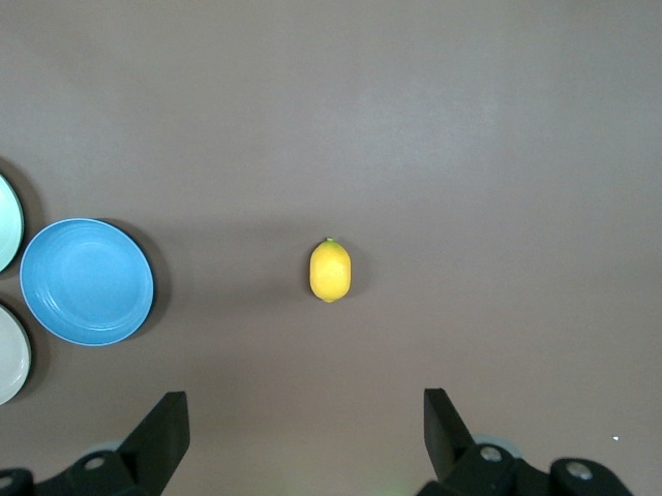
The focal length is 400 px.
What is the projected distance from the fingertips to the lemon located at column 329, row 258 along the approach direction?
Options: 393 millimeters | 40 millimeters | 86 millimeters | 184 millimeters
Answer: 393 millimeters
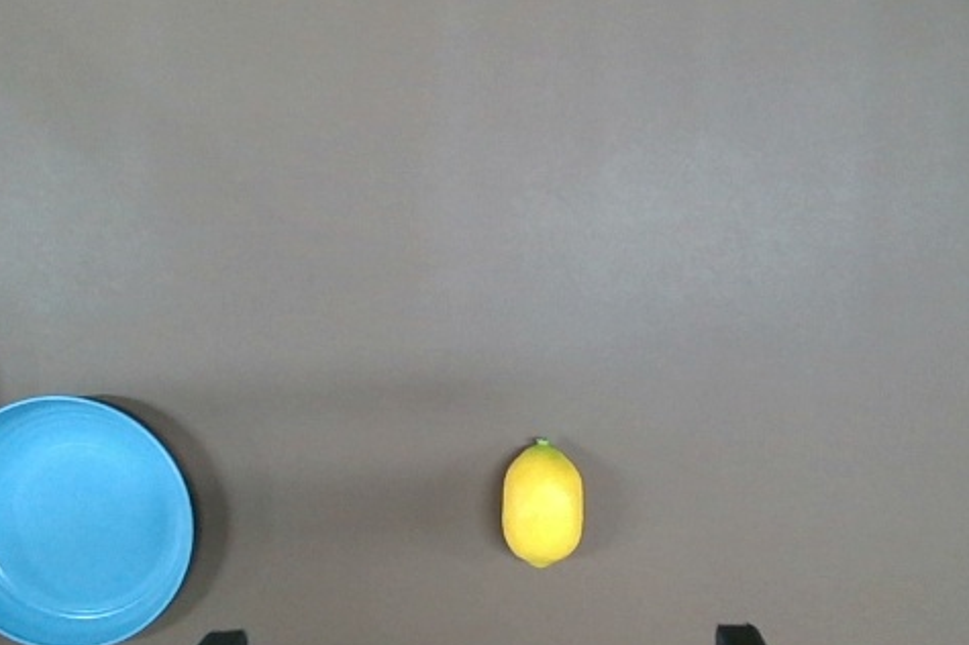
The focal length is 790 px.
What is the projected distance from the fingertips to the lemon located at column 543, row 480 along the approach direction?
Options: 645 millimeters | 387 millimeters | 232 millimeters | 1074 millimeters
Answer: 387 millimeters
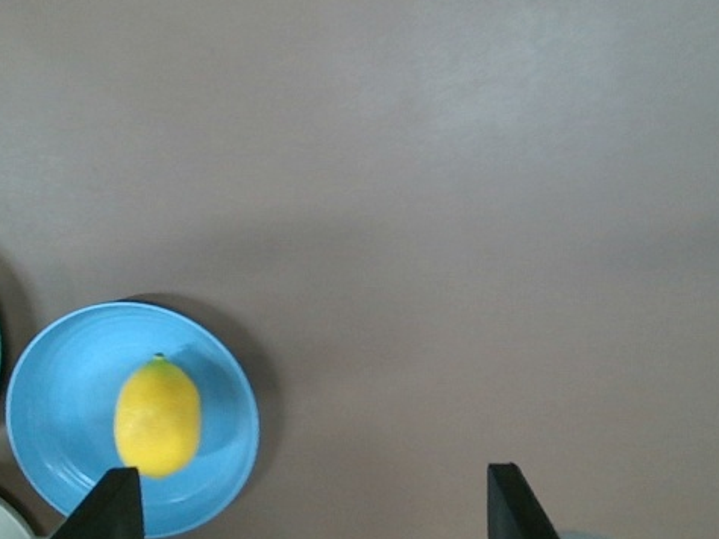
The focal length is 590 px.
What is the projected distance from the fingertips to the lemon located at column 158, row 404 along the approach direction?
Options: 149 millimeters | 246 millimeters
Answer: 246 millimeters
